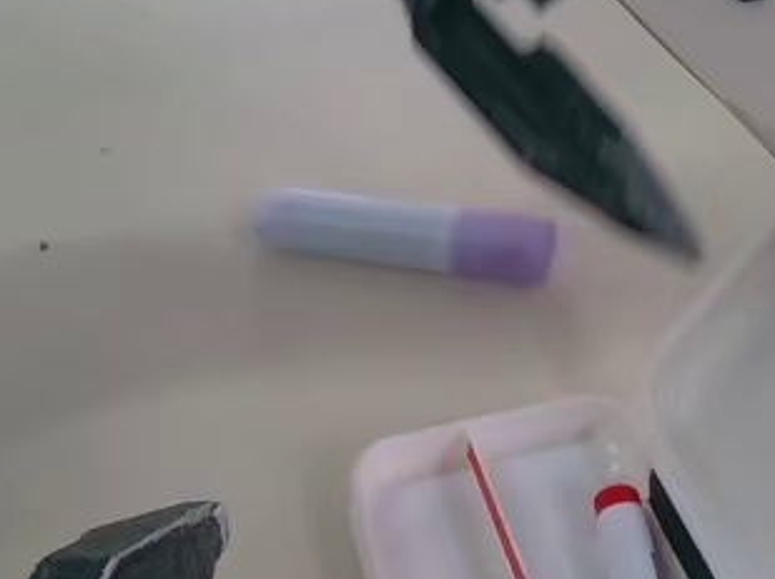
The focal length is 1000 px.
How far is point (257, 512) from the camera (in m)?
0.292
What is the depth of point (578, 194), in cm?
22.6
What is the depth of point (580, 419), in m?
0.299
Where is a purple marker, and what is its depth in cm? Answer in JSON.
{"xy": [495, 246], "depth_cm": 34.9}
